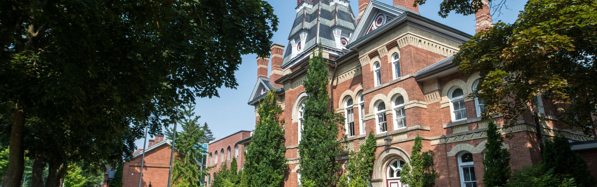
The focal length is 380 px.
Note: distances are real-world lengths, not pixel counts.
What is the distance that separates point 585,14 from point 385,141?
31.5 ft

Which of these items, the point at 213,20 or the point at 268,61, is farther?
the point at 268,61

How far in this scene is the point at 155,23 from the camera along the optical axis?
1051 centimetres

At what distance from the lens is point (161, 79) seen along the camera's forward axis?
32.8 ft

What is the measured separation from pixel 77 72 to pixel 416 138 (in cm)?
1220

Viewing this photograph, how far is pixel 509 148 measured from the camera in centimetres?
1345

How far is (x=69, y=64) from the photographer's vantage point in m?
8.85

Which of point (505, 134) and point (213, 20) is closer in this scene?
point (213, 20)

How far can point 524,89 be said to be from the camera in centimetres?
1036

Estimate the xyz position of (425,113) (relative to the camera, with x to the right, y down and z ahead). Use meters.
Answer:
(5.50, 0.87, 16.52)

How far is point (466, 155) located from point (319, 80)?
808cm

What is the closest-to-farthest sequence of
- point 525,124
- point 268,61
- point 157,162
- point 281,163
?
1. point 525,124
2. point 281,163
3. point 268,61
4. point 157,162

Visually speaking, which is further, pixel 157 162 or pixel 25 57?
pixel 157 162

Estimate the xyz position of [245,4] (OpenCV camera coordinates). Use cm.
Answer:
(-146, -245, 1051)

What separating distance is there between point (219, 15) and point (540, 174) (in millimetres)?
10882

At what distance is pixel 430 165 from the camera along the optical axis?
15336 millimetres

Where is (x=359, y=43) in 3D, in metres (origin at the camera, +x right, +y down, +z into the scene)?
(3.12, -2.51, 19.33)

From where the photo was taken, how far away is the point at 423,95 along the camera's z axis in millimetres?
16812

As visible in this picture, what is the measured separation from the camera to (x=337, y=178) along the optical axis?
19.7 meters

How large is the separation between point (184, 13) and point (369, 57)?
11.3m

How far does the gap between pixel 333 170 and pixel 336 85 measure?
526 cm

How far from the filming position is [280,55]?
34.8 m

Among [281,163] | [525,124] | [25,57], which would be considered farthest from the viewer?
[281,163]
